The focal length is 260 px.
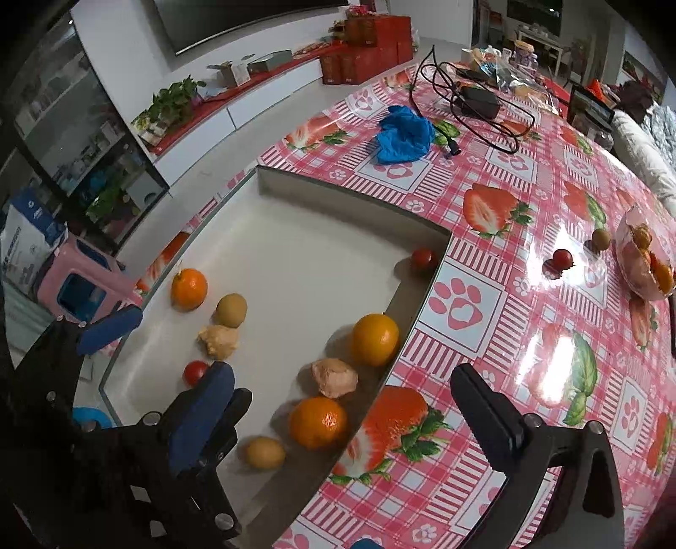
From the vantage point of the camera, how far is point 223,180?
1146mm

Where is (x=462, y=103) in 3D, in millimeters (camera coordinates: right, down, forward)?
(186, -284, 292)

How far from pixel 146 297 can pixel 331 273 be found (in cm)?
17.3

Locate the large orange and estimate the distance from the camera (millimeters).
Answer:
[375, 339], 158 millimeters

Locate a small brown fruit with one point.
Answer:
[601, 239]

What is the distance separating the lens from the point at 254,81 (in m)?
1.20

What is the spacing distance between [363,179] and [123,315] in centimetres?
26.1

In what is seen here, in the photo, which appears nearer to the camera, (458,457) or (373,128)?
(458,457)

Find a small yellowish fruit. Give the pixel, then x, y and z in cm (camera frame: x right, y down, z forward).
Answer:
(265,453), at (-4.8, 10.5, 13.8)

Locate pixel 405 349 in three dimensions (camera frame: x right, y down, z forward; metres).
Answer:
(0.048, 0.044, 0.185)

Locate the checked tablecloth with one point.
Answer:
(527,202)

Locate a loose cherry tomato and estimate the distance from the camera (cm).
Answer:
(562, 259), 18.2 cm

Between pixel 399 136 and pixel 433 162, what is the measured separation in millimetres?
58

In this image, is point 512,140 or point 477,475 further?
point 512,140

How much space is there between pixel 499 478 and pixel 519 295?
152mm

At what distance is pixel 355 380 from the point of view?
16.1 centimetres

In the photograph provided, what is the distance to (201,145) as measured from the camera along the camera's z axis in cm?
117.8

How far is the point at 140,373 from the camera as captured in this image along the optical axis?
191 mm

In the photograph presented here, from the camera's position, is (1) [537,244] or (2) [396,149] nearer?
(1) [537,244]

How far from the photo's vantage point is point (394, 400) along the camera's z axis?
16.9 cm

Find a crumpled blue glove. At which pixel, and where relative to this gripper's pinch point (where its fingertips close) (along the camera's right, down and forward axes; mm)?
(405,134), offset (82, -235, 155)

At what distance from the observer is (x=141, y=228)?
1.08 m

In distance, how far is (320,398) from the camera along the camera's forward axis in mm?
150
